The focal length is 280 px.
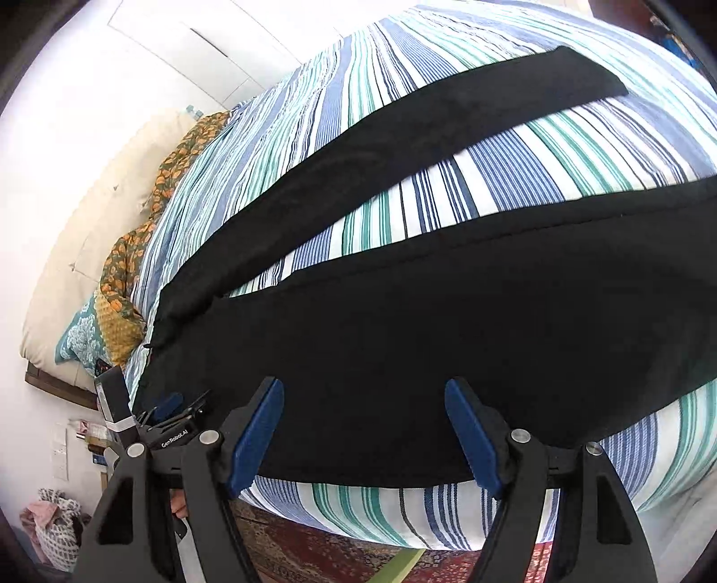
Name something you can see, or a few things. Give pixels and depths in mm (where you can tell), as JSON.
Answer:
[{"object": "striped cover", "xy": [516, 180], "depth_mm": 172}, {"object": "yellow-green patterned cloth", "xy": [130, 269], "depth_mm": 715}, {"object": "patterned rug", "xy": [314, 552]}, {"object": "pillow", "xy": [90, 251]}]

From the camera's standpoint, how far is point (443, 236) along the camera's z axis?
18.8 cm

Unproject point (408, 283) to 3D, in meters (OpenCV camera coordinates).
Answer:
(0.030, -0.017, 0.185)

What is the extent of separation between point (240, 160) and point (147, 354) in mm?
578

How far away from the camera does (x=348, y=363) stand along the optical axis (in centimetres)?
18.3

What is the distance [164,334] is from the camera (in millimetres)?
445

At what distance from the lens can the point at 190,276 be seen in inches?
19.10

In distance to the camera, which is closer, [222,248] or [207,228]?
[222,248]

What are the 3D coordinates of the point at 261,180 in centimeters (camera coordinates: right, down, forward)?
(-19.6, -24.6, 46.6)

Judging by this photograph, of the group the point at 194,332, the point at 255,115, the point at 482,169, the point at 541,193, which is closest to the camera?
the point at 541,193

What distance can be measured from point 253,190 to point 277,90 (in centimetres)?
101.7

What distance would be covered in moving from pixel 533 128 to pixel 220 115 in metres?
1.851

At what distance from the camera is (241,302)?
305mm

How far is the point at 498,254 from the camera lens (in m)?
0.156

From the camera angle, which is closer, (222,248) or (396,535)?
(396,535)

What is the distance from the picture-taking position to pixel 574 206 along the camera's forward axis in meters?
0.138

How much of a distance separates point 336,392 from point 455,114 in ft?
0.958

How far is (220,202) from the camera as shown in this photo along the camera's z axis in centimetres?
57.5
